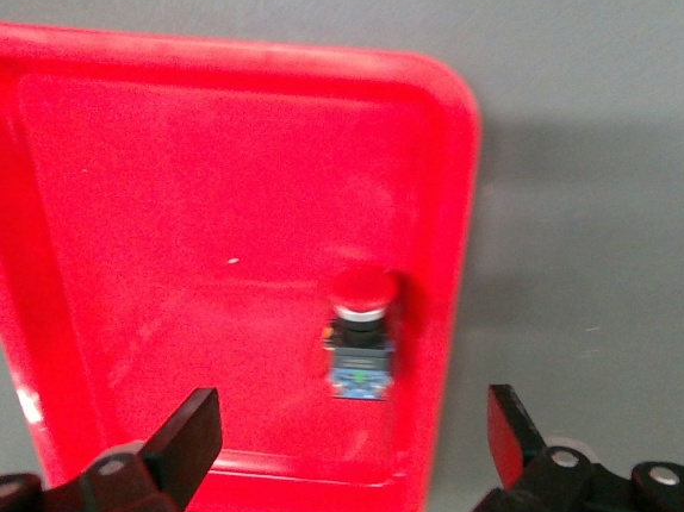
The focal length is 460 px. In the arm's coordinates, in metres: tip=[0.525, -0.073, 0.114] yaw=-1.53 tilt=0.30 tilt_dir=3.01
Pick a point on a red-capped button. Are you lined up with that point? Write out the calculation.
Red-capped button: pixel (361, 289)
Spot straight below the gripper: (375, 283)
Offset right in the picture: about -0.008 m
Offset up in the picture: about -0.004 m
Picture right, in the arm's axes = (cos(yaw), sin(yaw)) = (cos(-1.53), sin(-1.53)) = (0.041, -0.999)
Picture up, in the arm's axes = (-sin(yaw), cos(yaw)) = (0.999, 0.041)
Move = offset right * picture right + offset up * picture up = -0.008 * (0.041, -0.999) + (-0.004) * (0.999, 0.041) = (-0.004, 0.008) m
Goal = tip + move = (0.525, -0.073) + (-0.004, 0.008) = (0.521, -0.065) m
Length of the move = sqrt((-0.004)^2 + 0.008^2) = 0.009 m
Lined up (within 0.02 m)? 0.009 < 0.02, so yes
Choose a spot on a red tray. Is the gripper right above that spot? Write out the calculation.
Red tray: pixel (192, 182)
Spot straight below the gripper: (375, 283)
Offset right in the picture: about -0.103 m
Offset up in the picture: about 0.055 m
Picture right, in the arm's axes = (cos(yaw), sin(yaw)) = (cos(-1.53), sin(-1.53)) = (0.041, -0.999)
Picture up, in the arm's axes = (-sin(yaw), cos(yaw)) = (0.999, 0.041)
Move = offset right * picture right + offset up * picture up = -0.103 * (0.041, -0.999) + 0.055 * (0.999, 0.041) = (0.051, 0.105) m
Goal = tip + move = (0.525, -0.073) + (0.051, 0.105) = (0.576, 0.032) m
Length of the move = sqrt(0.051^2 + 0.105^2) = 0.117 m
Lined up (within 0.02 m)? 0.117 >= 0.02, so no
